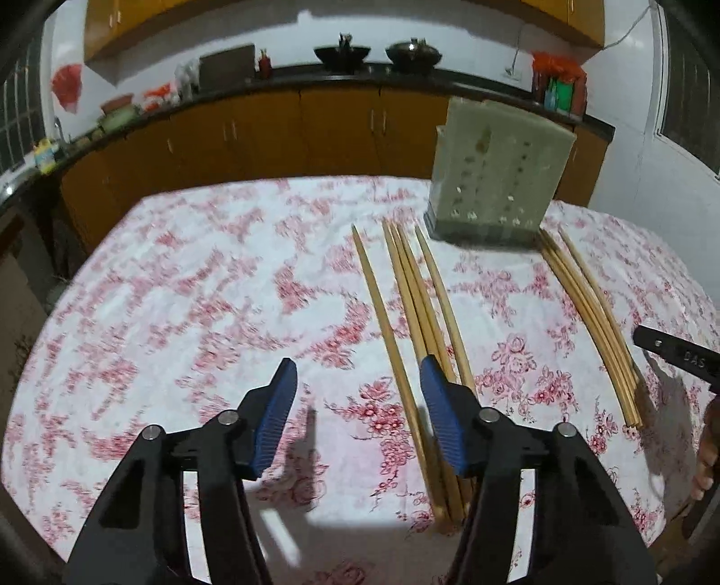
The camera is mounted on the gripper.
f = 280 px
Looking at this photo, would you say the surface at (141, 181) is nearer to the camera than the pale green perforated utensil holder?
no

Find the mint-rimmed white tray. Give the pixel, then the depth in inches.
I can't answer that: there isn't a mint-rimmed white tray in the photo.

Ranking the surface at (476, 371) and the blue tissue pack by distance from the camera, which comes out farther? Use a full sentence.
I'd need a view that shows the blue tissue pack, and this one doesn't.

Could you tell me how far apart the surface at (354, 457) and the surface at (178, 194) really are? Report lengths in inches. Tell me briefly.
Straight line: 17.9in.

Camera distance of the round table located at (180, 292)? Report lengths in inches. Tell me briefly.
I'd estimate 8.4in.

